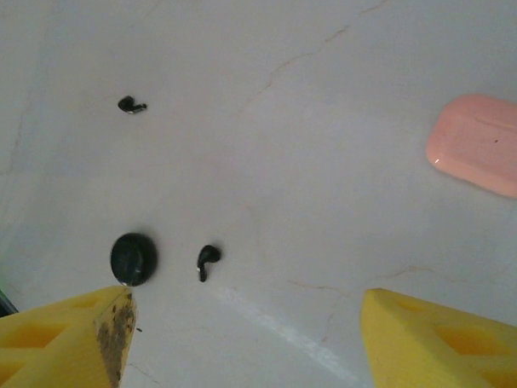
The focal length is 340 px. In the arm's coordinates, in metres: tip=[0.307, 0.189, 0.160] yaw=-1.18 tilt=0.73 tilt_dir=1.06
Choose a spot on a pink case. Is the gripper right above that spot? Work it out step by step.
Pink case: pixel (472, 142)
Going straight down, the gripper lands at: (354, 252)
Gap right in the image ~ 0.066 m
Gap up in the image ~ 0.063 m
Image right, in the arm's axes = (cos(yaw), sin(yaw)) = (cos(-1.18), sin(-1.18)) = (0.381, -0.925)
Image up, in the arm's axes = (-sin(yaw), cos(yaw)) = (0.925, 0.381)
Move = gap right * image right + gap up * image up = 0.066 * (0.381, -0.925) + 0.063 * (0.925, 0.381) = (0.083, -0.037) m
New position = tip + move = (0.307, 0.189) + (0.083, -0.037) = (0.390, 0.152) m
Distance to move = sqrt(0.083**2 + (-0.037)**2) = 0.091 m
Lined up (within 0.02 m)? 0.091 >= 0.02, so no
